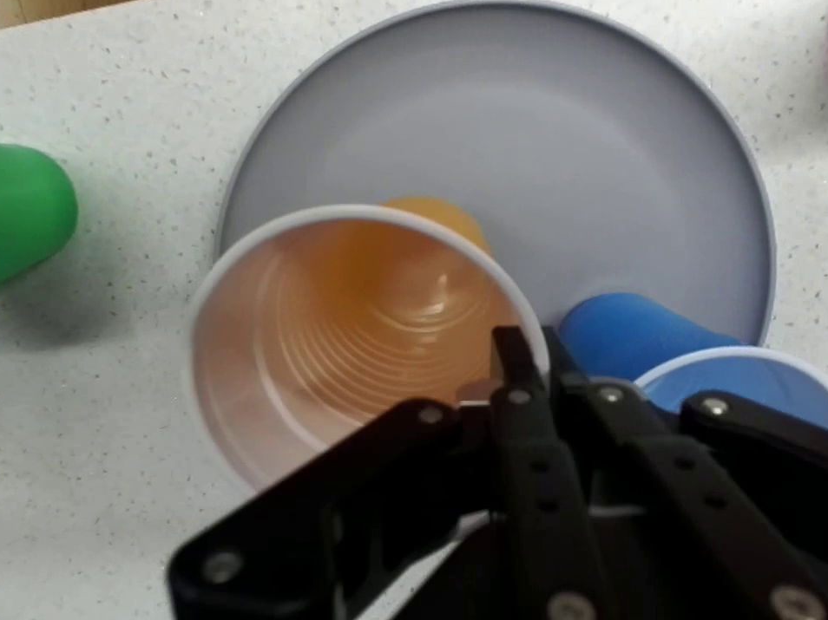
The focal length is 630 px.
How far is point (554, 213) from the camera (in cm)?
30.3
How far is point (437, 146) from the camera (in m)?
0.299
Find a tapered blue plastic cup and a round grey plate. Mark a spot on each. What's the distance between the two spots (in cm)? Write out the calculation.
Tapered blue plastic cup: pixel (633, 341), depth ≈ 23.6 cm
Round grey plate: pixel (497, 105), depth ≈ 29.2 cm
Gap across the image ≈ 11.4 cm
Depth gap = 29.2 - 23.6 = 5.6 cm
Straight-line distance = √(gap across the image² + depth gap²) = √(11.4² + 5.6²) = 12.7 cm
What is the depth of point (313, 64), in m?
0.279
